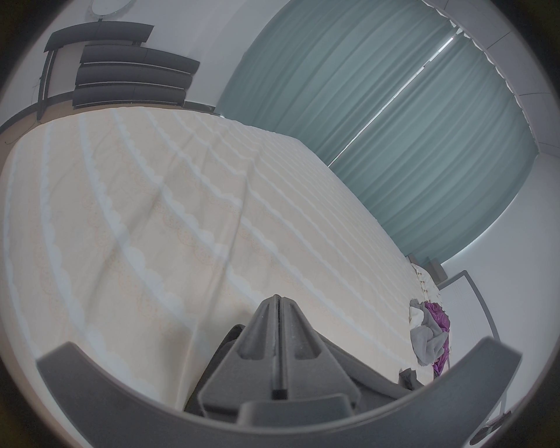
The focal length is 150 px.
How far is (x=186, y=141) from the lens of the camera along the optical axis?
0.26 metres

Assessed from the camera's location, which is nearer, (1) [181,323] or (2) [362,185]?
(1) [181,323]

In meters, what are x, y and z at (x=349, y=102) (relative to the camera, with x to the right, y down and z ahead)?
(0.631, -1.095, 1.054)

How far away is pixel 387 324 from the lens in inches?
11.55

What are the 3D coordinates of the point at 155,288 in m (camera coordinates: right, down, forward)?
(-0.113, 0.059, 0.107)

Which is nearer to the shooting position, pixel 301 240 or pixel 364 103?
pixel 301 240

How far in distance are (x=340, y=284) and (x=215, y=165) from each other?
1.118 ft

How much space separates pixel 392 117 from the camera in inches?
37.33

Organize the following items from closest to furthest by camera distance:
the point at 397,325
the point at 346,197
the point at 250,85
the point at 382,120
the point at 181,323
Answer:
the point at 181,323 < the point at 397,325 < the point at 346,197 < the point at 382,120 < the point at 250,85

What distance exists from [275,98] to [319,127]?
1.921ft

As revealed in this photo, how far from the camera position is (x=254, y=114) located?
147.8cm

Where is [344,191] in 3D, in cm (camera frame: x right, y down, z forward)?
(41.8, -21.1, 91.4)

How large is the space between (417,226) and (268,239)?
5.626 ft

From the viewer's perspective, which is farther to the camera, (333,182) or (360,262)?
(333,182)

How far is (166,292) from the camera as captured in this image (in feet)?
0.37

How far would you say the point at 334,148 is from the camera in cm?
127.2

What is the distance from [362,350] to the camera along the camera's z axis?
198 mm

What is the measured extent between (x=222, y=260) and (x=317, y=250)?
7.62 inches

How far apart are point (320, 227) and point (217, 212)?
0.829ft

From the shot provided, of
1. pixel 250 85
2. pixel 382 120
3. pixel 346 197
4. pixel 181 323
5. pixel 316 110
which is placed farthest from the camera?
pixel 250 85

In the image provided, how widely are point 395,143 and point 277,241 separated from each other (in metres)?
1.49

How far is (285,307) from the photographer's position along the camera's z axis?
0.266 ft

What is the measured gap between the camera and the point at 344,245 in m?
0.39
